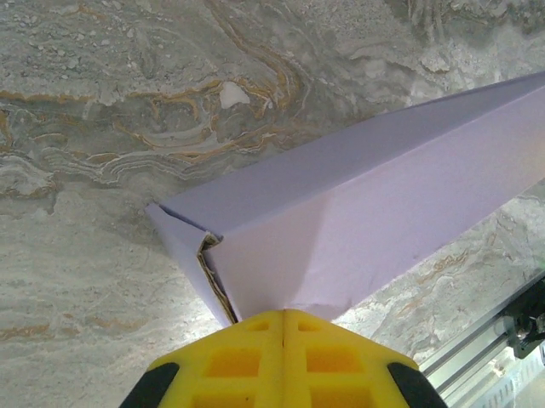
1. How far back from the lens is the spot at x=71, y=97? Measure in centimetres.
around 19.2 cm
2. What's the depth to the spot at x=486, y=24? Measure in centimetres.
around 34.5 cm
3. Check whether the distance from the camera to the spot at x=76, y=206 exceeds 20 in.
no
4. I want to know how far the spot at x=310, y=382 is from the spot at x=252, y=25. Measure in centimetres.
around 24.0 cm
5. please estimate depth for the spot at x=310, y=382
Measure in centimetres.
around 5.8 cm
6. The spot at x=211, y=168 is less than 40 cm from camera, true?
yes
